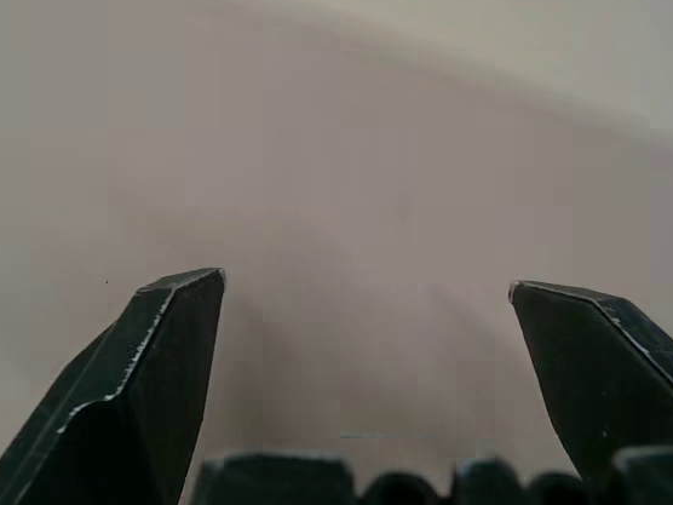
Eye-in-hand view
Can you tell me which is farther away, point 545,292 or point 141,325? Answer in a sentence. Point 545,292 is further away.
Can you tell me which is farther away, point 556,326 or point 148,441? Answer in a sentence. Point 556,326 is further away.
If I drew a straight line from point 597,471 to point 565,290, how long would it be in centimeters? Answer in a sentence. I'd say 3.0 cm.
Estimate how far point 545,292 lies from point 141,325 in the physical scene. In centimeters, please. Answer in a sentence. That's roughly 7.0 cm.
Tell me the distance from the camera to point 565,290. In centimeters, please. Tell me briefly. Close to 8.5 cm.
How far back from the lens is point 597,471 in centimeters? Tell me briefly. 7.1 cm.
